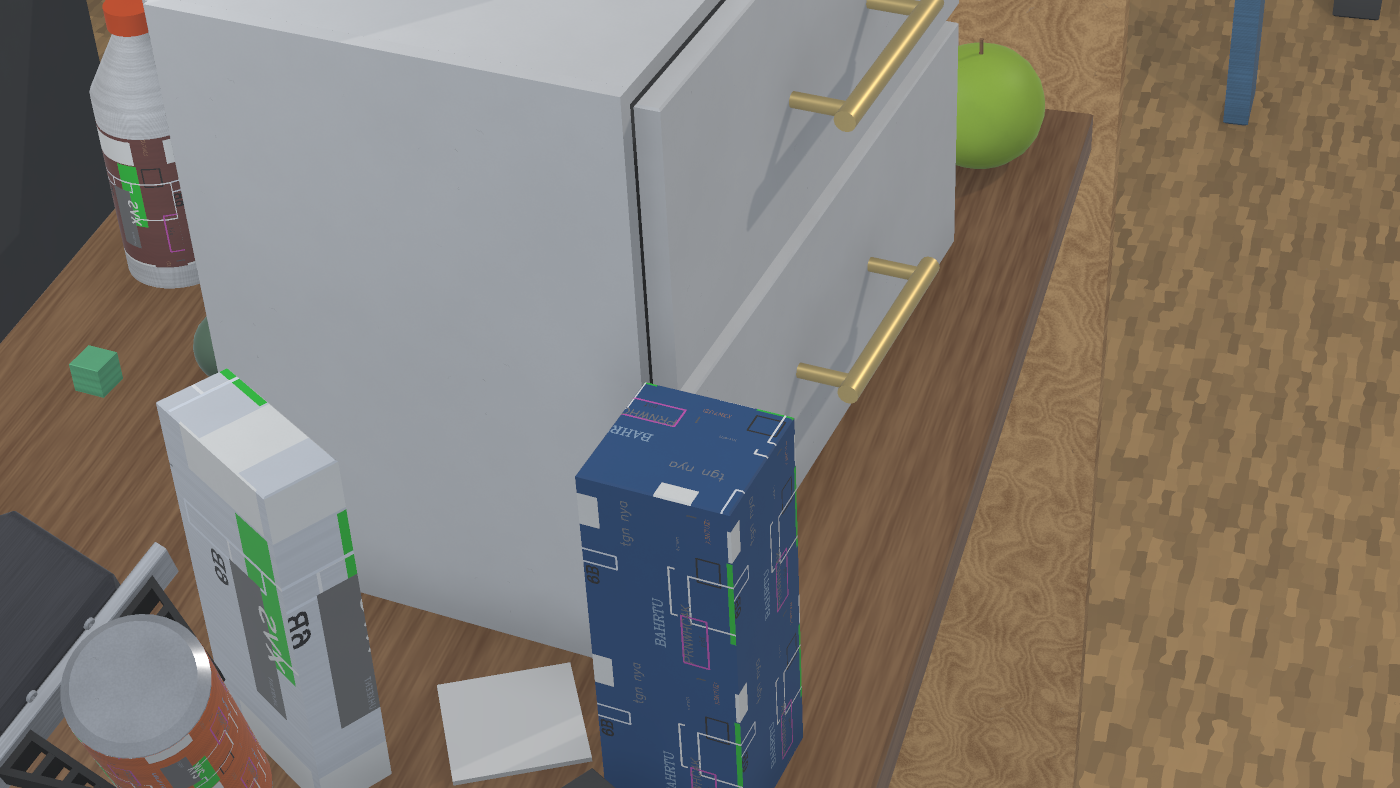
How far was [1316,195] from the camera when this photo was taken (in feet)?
10.12

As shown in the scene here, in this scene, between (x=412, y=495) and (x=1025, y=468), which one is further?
(x=1025, y=468)

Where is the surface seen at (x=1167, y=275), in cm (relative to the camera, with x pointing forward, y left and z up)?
(296.4, -55.3, 14.0)

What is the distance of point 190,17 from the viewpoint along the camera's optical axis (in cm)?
107.9

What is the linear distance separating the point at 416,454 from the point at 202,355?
24.9 cm

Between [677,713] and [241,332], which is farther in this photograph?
[241,332]

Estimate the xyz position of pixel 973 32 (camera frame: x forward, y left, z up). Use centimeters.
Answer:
(163.8, -17.9, 23.6)

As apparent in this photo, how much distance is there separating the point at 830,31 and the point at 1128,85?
2.19 m

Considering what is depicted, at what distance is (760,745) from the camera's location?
1109 mm

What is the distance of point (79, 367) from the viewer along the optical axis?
1394 mm

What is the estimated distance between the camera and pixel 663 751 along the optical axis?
1108mm

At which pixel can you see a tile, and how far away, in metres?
(513,723), 1.181 metres

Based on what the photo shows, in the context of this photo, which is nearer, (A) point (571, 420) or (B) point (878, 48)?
(A) point (571, 420)

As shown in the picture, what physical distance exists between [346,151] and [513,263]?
8.8 centimetres

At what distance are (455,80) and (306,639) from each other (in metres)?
0.25

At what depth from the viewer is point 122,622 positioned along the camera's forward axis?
88.5cm

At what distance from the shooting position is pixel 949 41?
4.500 feet

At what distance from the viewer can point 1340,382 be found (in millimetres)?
2788
